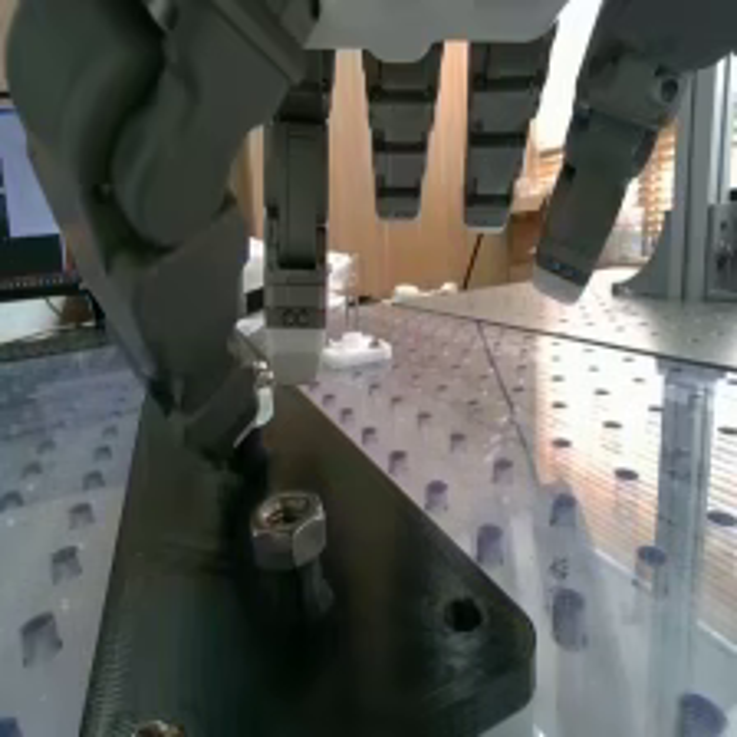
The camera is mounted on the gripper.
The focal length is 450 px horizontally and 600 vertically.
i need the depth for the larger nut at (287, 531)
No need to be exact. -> I'd estimate 8 cm.
